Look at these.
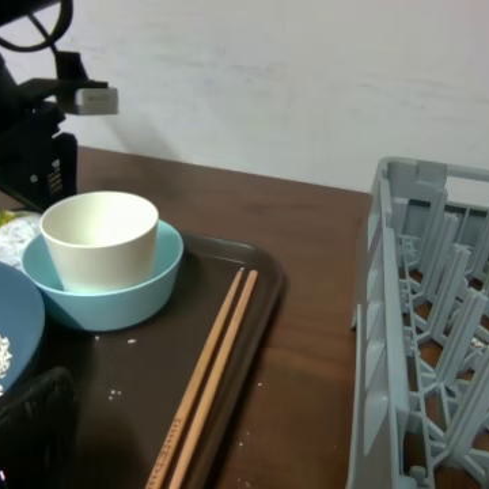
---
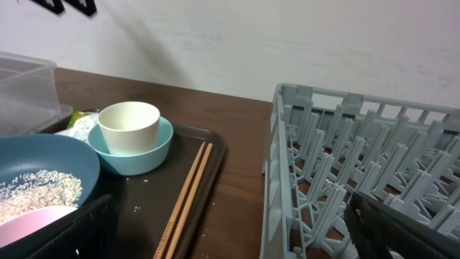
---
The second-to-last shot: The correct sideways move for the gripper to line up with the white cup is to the left.
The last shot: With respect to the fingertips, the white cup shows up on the left side of the frame.
